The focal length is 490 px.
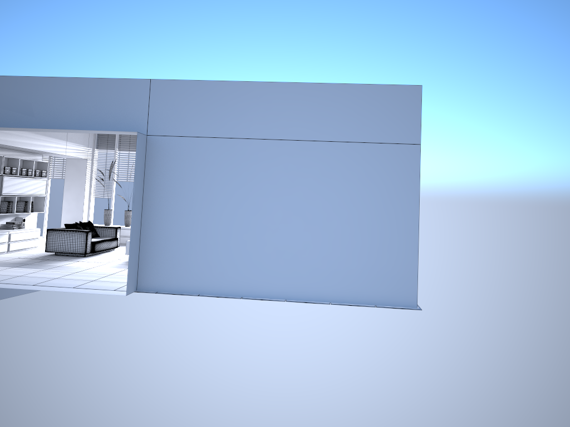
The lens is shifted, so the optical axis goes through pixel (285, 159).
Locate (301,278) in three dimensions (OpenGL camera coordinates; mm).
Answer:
(226, -1654, -6766)

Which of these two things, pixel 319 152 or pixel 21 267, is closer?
pixel 319 152

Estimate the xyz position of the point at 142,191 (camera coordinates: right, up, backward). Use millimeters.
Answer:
(-2045, -466, -7026)

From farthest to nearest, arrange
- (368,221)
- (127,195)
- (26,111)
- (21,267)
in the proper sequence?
(127,195), (21,267), (26,111), (368,221)

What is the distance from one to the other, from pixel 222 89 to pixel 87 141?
25.3 feet

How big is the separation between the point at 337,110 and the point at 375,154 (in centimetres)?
82

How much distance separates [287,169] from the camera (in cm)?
691

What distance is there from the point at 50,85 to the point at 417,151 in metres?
5.45

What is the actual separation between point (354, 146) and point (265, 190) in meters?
1.40

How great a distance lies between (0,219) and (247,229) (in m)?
6.96

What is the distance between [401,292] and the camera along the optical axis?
6638mm

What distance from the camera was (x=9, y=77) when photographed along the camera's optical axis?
24.2ft

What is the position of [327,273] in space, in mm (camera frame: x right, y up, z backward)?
(578, -1580, -6742)

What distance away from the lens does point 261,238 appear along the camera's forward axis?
686 cm

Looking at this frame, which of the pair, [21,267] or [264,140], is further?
[21,267]

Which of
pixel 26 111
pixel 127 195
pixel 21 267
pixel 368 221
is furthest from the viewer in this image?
pixel 127 195

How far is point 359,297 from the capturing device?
6678 mm

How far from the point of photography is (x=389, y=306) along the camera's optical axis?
21.8 feet

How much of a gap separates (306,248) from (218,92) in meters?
2.56

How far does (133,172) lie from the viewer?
13.6m

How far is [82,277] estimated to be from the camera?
7.78 meters

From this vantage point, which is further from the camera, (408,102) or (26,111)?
(26,111)

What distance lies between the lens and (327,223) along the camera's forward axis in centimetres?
680
